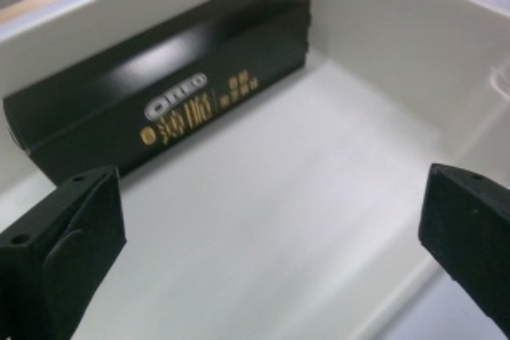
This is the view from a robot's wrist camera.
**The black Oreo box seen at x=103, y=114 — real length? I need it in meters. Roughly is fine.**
0.18

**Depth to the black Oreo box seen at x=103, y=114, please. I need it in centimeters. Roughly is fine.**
18

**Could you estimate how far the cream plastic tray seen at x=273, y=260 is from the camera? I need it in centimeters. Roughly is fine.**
18

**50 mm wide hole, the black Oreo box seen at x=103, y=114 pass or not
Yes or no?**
No

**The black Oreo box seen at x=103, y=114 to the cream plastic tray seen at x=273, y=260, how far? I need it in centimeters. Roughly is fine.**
12

